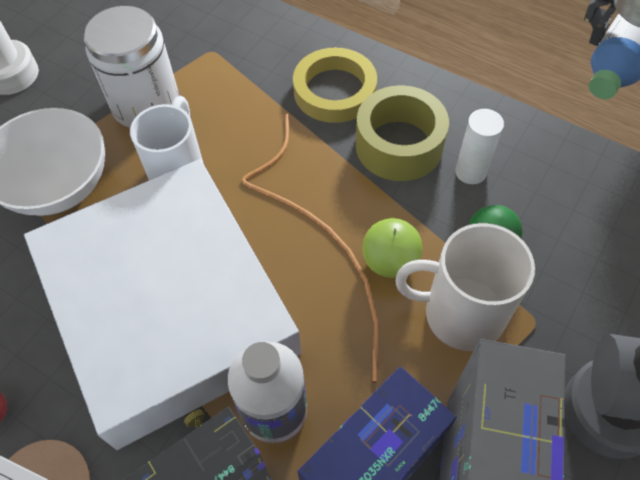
How far would I have to move to get from the spot at (623, 181) to the spot at (82, 403) in a straight line? (in cm) A rough figure will do. Use a full sentence. -> Measured in 3D, the distance from the spot at (623, 181) to the spot at (82, 403) is 64cm.
In this picture, how far from the camera is the spot at (82, 403)? (in cm) A rough figure will do. Use a full sentence. -> Along the camera's viewing axis, the spot at (82, 403) is 64cm out.
Depth of the spot at (276, 237) from the viewer? (in cm) A rough figure will do. Tell me briefly. -> The camera is separated from the spot at (276, 237) by 73cm.
Which is the more distant of the spot at (482, 147) and the bottle at (269, 391)? Use a full sentence. -> Looking at the spot at (482, 147) and the bottle at (269, 391), the one further back is the spot at (482, 147).
Distance, the mug at (481, 276) to the bottle at (269, 391)? (in cm) A rough figure will do. Use a full sentence. -> The segment joining the mug at (481, 276) and the bottle at (269, 391) has a length of 28cm.
How far off is the mug at (481, 276) from whoever took this picture? (in cm) A rough figure will do. Tell me briefly. -> Measured from the camera, the mug at (481, 276) is 68cm away.
Estimate the distance from the camera to the spot at (176, 351). (in cm) A rough figure will do. Use a full sentence. -> Relative to the camera, the spot at (176, 351) sits at a depth of 60cm.
What is the distance between the camera and the spot at (387, 445)? (in cm) A rough figure will do. Tell me briefly. -> From the lens, the spot at (387, 445) is about 53cm away.
